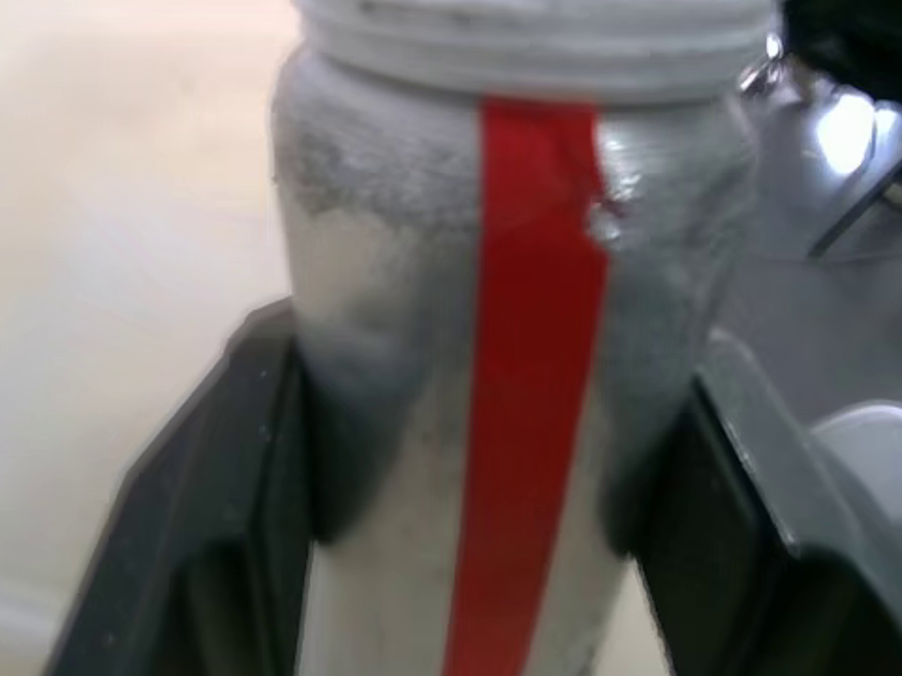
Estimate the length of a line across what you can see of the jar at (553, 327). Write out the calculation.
Actual span ≈ 3.7 cm
Edges: (293, 299), (702, 344)
Apparent span = √((702 − 293)² + (344 − 299)²) = 411 px
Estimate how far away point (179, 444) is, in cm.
6.5
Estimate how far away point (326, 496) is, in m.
0.08
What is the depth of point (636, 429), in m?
0.07
